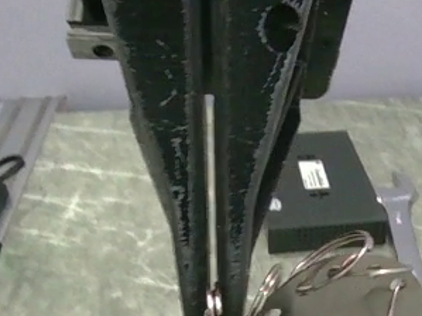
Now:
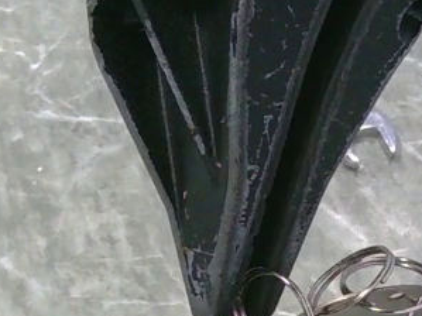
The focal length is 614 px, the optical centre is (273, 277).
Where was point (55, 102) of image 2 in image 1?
[154, 271]
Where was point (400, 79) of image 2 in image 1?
out of view
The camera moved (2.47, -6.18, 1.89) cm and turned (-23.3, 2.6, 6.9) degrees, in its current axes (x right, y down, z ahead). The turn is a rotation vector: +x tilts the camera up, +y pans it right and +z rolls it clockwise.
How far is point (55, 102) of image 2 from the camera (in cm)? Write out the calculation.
Match in image 1: (154, 271)
Lens distortion: small
Without the rotation = (154, 271) rotated by (23.3, -2.6, -6.9) degrees = (97, 23)
Shift in y = 23 - 102 = -79 px
Pixels from centre = 23 - 277 = -254 px
Depth = (focal length × move down - pixels from centre × move ahead) / shift = (614 × (-6.18) - (-254) × 1.89) / (-79) = (-3794.52 - (-480.06)) / (-79) = -3314.46 / (-79) = 42.0 cm
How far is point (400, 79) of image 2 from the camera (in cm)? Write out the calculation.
Match in image 1: out of view, so can't triangulate
Depth by eye ≈ 42.5 cm
